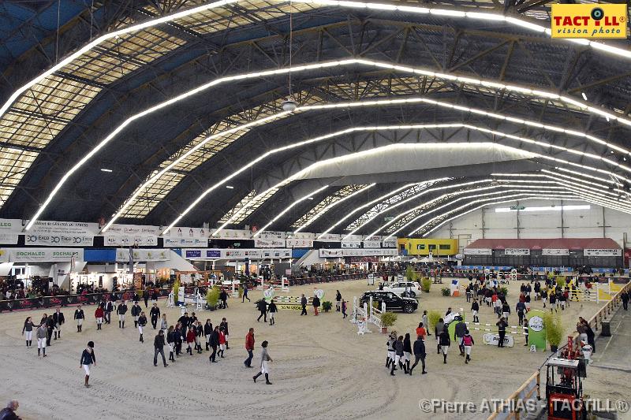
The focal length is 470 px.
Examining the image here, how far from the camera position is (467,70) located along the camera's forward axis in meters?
22.6

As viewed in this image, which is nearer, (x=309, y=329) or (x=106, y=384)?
(x=106, y=384)

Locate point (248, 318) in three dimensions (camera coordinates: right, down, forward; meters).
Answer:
(-4.01, 6.47, 27.78)

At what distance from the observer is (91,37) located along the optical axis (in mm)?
19125

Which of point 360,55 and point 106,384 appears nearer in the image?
point 106,384

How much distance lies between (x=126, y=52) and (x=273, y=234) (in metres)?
36.3

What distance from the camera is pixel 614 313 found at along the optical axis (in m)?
29.2

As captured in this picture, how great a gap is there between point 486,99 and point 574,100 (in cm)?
985

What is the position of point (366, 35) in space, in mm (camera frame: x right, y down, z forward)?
(2461, -8469, 22609)

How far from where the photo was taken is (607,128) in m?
21.8

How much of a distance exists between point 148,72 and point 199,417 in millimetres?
21553

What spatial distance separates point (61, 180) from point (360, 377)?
88.3ft

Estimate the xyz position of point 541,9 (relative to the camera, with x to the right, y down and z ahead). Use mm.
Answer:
(6749, -5983, 13961)

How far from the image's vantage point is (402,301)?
30391mm

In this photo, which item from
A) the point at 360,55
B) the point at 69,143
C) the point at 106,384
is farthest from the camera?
the point at 69,143

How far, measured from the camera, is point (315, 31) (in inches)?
874

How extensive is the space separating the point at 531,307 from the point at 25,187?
120 ft

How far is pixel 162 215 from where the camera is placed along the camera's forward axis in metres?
45.9

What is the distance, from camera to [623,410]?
11.2 metres

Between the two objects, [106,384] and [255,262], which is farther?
[255,262]

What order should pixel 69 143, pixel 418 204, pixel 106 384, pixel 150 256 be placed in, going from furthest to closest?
1. pixel 418 204
2. pixel 150 256
3. pixel 69 143
4. pixel 106 384

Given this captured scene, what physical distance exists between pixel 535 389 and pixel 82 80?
84.9 ft

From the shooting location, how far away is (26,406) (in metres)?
12.0
